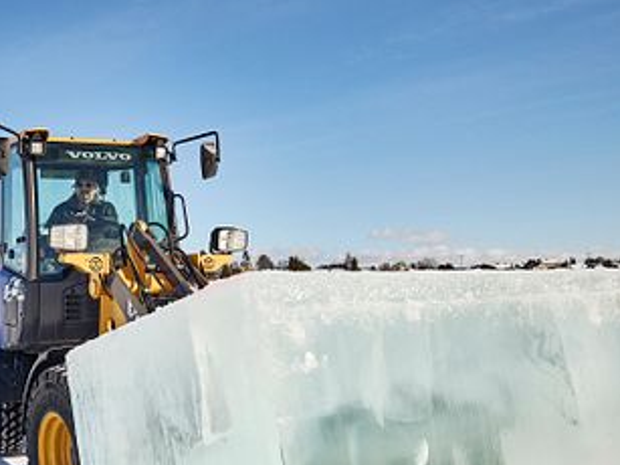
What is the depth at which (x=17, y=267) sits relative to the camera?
497 cm

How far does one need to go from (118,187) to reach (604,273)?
390cm

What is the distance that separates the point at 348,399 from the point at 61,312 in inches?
134

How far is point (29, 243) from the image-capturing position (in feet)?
15.3

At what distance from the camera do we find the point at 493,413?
2.04 meters

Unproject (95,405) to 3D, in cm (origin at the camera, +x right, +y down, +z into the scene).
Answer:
(-74, 59, 221)

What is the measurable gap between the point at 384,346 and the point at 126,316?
2.39 metres

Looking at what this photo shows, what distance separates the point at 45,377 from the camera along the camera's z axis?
3.60 meters

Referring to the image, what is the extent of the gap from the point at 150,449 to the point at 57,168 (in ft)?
12.4

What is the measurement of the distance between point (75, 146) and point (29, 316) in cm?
155

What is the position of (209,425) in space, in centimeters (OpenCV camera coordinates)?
(-27, 51, 173)

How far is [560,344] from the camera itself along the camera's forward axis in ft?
7.68

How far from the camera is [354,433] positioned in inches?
65.7

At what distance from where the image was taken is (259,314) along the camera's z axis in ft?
5.26

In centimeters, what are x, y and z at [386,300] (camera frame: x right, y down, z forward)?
(19, 19, 189)

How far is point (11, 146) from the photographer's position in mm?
4909

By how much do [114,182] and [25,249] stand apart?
1061 millimetres

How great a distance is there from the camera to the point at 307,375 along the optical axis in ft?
5.35
